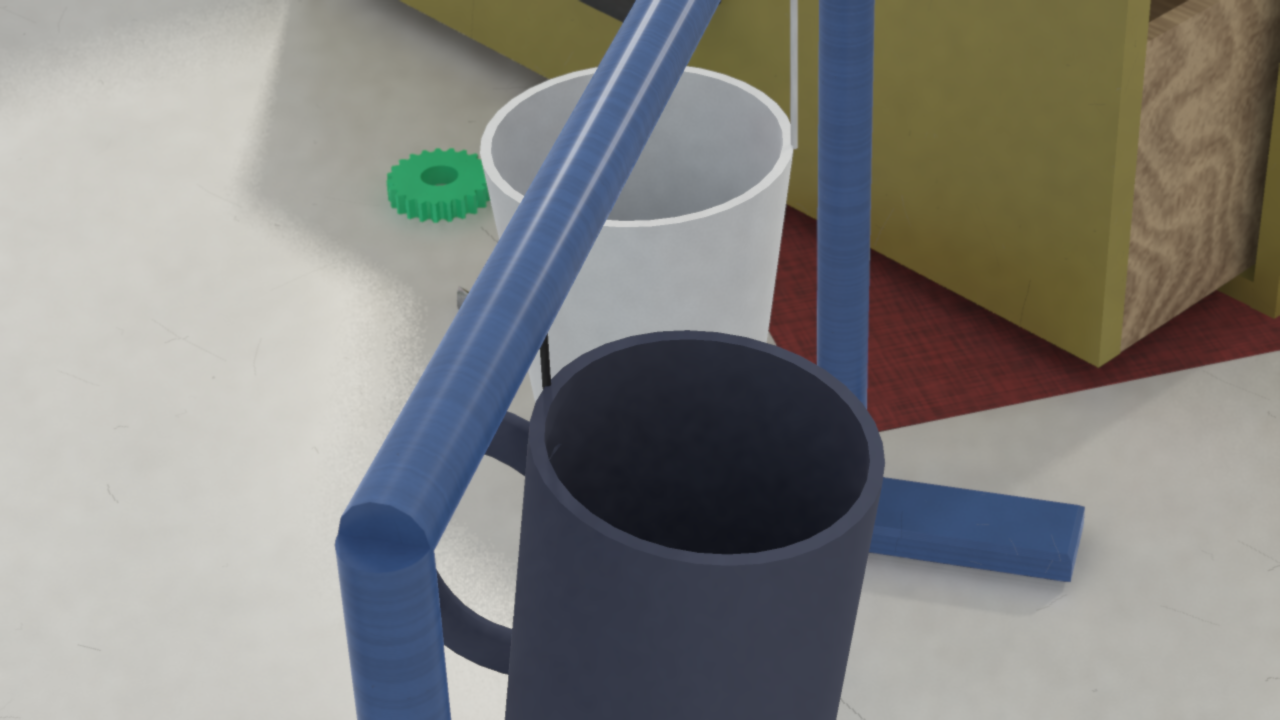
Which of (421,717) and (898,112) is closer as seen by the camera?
(421,717)

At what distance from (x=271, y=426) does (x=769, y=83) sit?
23.0 cm

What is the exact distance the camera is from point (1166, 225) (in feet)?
3.152

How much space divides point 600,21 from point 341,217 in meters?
0.131

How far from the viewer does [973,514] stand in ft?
2.964

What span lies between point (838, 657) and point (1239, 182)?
0.491 metres

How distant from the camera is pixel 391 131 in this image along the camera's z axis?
1.140m

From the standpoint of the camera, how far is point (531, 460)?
1.719 ft

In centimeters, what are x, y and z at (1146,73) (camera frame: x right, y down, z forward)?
(16.9, -9.6, 90.9)

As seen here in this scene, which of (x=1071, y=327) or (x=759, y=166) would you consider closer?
(x=759, y=166)

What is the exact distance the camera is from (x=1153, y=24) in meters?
0.911

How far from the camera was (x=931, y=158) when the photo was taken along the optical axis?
0.984 m

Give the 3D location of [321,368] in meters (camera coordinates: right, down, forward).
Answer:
(-0.117, 0.003, 1.003)

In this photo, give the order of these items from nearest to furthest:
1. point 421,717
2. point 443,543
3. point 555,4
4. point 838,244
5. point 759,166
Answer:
point 421,717, point 759,166, point 838,244, point 443,543, point 555,4

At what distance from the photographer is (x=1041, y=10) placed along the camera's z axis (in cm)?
91.1

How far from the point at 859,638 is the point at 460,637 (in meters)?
0.308

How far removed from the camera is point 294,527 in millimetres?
929
